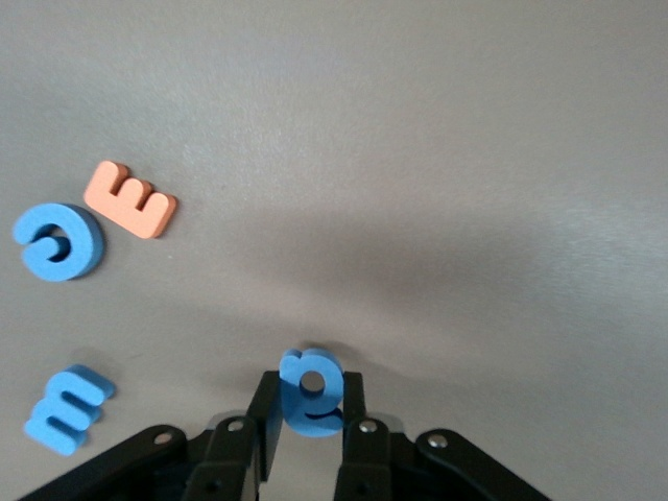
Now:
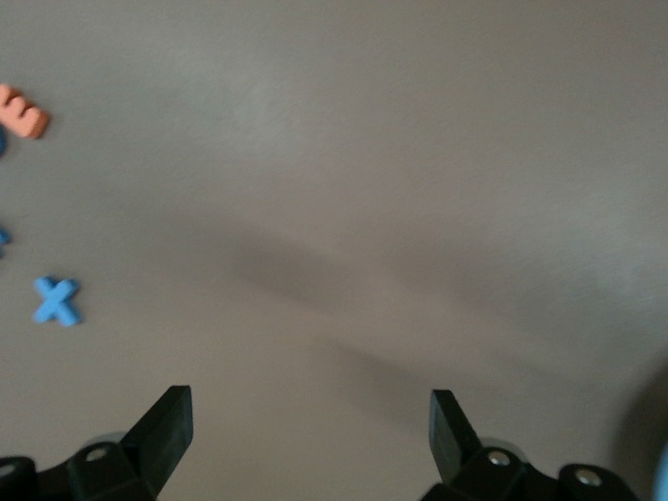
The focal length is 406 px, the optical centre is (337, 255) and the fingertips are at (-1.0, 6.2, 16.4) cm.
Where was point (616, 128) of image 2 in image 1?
out of view
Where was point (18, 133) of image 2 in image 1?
[137, 231]
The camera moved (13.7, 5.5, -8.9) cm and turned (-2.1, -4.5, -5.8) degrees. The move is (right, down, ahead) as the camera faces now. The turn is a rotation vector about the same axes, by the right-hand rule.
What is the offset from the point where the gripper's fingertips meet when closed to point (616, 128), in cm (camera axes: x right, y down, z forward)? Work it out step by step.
Same point in image 1: out of view, so can't triangulate
Estimated depth ≈ 22.3 cm
Right of the camera ≈ 15.5 cm
Down from the camera ≈ -7.0 cm
Offset = (right, down, depth) − fingertips = (15.5, -7.0, 22.3) − (-1.0, 6.2, 16.4) = (16.5, -13.2, 5.9) cm
Between the fingers? no
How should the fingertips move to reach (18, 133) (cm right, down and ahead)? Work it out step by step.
Same point in image 1: (137, 231)
Lens distortion: small
Without the rotation = (137, 231) rotated by (2.1, 4.5, 5.8) degrees = (179, 199)
Shift in x = 179 − 18 = 161 px
Pixels from centre = 179 − 337 = -158 px
Depth = (focal length × move right − pixels from centre × move ahead) / shift = (406 × 13.7 − (-158) × (-8.9)) / 161 = (5562.2 − 1406.2) / 161 = 4156 / 161 = 25.8 cm
Right of the camera ≈ -20.5 cm
Down from the camera ≈ -7.8 cm
Offset = (right, down, depth) − fingertips = (-20.5, -7.8, 25.8) − (-1.0, 6.2, 16.4) = (-19.5, -14.0, 9.4) cm
Between the fingers? no
